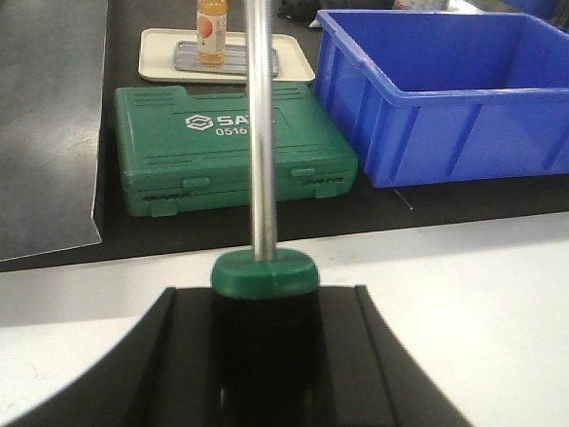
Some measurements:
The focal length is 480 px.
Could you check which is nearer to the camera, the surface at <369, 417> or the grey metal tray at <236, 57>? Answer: the surface at <369, 417>
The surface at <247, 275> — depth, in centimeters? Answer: approximately 9.7 centimeters
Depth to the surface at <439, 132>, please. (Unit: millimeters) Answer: approximately 716 millimeters
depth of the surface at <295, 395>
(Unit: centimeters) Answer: approximately 10.6 centimeters
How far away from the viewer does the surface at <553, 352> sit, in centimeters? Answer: approximately 61.7 centimeters
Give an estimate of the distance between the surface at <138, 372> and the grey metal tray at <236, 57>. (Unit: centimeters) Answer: approximately 105.4 centimeters
